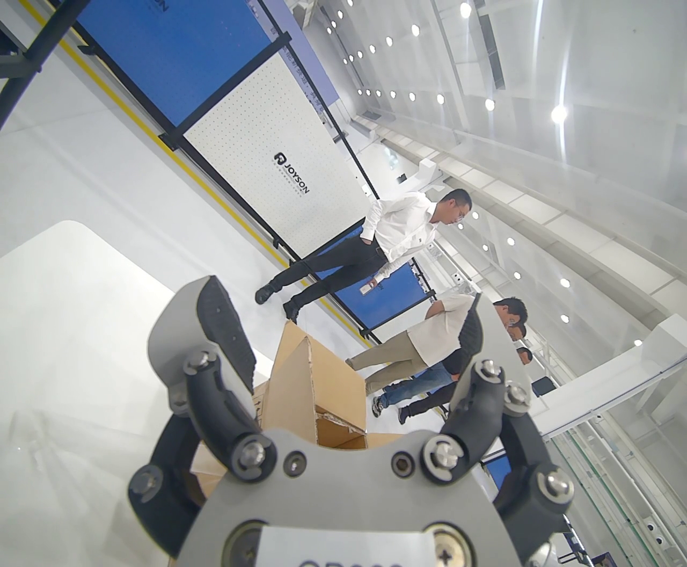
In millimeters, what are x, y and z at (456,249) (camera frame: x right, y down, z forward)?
(2723, -857, 6484)

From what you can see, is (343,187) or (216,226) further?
(343,187)

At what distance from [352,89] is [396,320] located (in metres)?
5.883

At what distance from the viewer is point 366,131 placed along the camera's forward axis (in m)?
6.031

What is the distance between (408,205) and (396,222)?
14.6 centimetres

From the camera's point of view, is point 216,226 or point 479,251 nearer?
point 216,226

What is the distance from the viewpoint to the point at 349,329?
3.246 metres

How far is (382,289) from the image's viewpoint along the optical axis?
3.189 metres

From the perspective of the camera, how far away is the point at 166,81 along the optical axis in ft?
5.993

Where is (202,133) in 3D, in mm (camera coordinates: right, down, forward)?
(-1216, -1237, 2046)

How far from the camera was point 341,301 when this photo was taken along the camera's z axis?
10.500 feet

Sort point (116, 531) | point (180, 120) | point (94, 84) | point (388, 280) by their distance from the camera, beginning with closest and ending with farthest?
point (116, 531), point (94, 84), point (180, 120), point (388, 280)

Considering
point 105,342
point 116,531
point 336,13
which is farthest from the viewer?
point 336,13

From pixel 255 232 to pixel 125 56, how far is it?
5.227 ft

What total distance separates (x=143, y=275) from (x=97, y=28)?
249.3 cm

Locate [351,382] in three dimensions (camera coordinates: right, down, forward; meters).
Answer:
(0.006, 0.232, 0.603)

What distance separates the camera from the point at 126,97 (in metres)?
1.837

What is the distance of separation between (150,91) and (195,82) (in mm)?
361

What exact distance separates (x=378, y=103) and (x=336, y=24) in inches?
73.63

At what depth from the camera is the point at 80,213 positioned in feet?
3.496

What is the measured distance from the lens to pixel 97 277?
409 millimetres

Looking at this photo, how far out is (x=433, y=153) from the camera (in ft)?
20.328

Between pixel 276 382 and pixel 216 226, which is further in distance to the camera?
pixel 216 226
